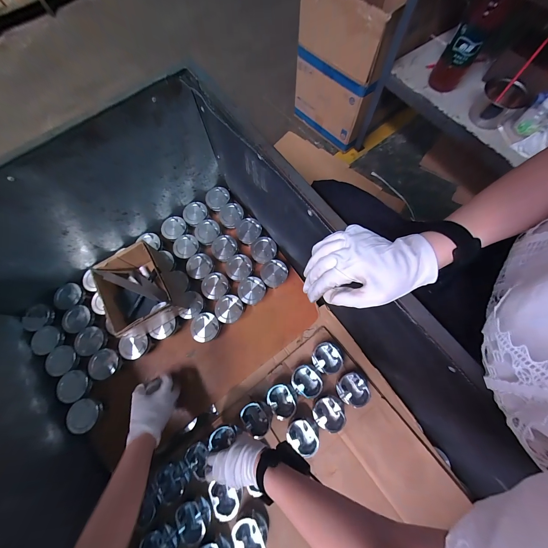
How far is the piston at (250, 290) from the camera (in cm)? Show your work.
Edges: (251, 276), (251, 305)
Physical span ≈ 8.3 cm
Span in the image = 305 − 276 = 29 px
Focal length ≈ 240 px
Distance from the camera = focal length × physical span ÷ span in the image = 240 × 8.3 ÷ 29 = 68.7 cm
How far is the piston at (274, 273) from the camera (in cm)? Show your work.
Edges: (274, 259), (274, 288)
Physical span ≈ 8.3 cm
Span in the image = 288 − 259 = 29 px
Distance from the camera = focal length × physical span ÷ span in the image = 240 × 8.3 ÷ 29 = 68.7 cm
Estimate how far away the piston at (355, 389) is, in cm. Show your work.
Edges: (354, 371), (354, 407)
Physical span ≈ 8.8 cm
Span in the image = 407 − 371 = 36 px
Distance from the camera = focal length × physical span ÷ span in the image = 240 × 8.8 ÷ 36 = 58.7 cm
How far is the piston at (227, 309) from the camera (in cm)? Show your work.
Edges: (229, 294), (229, 324)
Physical span ≈ 8.3 cm
Span in the image = 324 − 294 = 30 px
Distance from the camera = focal length × physical span ÷ span in the image = 240 × 8.3 ÷ 30 = 66.4 cm
